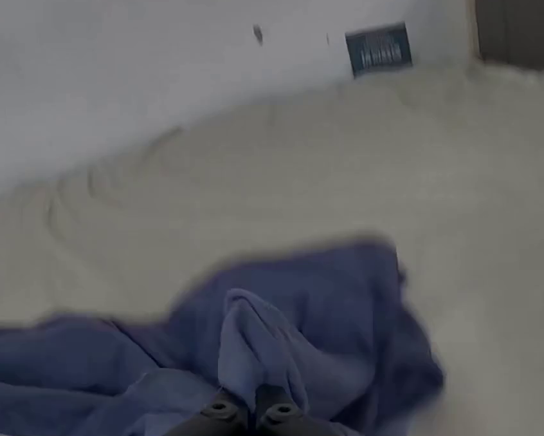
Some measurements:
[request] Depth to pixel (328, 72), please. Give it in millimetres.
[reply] 925 millimetres.
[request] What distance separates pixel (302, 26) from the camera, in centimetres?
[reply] 85.5 centimetres.
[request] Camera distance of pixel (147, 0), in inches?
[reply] 30.8 inches.
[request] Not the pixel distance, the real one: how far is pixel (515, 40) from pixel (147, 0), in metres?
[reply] 0.867 metres.
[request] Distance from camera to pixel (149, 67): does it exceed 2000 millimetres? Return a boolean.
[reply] False
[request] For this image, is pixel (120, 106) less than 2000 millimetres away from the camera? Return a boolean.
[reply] True
